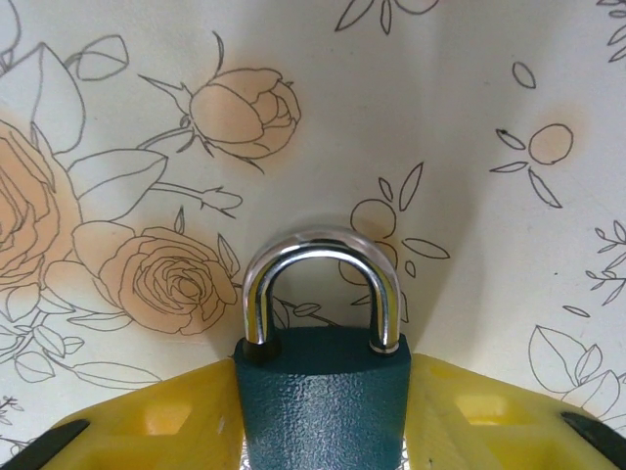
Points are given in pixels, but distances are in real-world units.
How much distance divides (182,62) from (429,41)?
0.139ft

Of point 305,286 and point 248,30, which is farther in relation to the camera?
point 305,286

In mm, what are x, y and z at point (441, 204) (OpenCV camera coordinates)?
(25, -6, 77)

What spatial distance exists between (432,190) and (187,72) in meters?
0.050

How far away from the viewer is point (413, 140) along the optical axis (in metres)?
0.072

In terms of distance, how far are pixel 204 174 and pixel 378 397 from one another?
0.188ft

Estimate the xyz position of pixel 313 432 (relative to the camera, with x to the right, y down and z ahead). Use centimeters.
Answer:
(-0.1, 4.2, 8.2)

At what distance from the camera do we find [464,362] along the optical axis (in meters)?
0.095

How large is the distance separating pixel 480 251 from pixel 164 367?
0.256 ft

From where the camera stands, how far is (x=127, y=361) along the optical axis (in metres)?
0.090

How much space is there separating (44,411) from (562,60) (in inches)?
5.47

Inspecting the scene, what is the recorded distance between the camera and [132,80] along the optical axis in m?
0.065

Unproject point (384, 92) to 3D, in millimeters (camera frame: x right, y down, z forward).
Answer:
(12, -26, 68)

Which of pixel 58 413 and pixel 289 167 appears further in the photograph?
pixel 58 413

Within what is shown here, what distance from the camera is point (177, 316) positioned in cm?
8.6

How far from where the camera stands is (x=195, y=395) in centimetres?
7.3

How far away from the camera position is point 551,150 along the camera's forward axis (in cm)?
7.3

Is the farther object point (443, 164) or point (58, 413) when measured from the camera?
point (58, 413)

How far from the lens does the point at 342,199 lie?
76 mm

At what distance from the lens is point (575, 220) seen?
0.262 feet
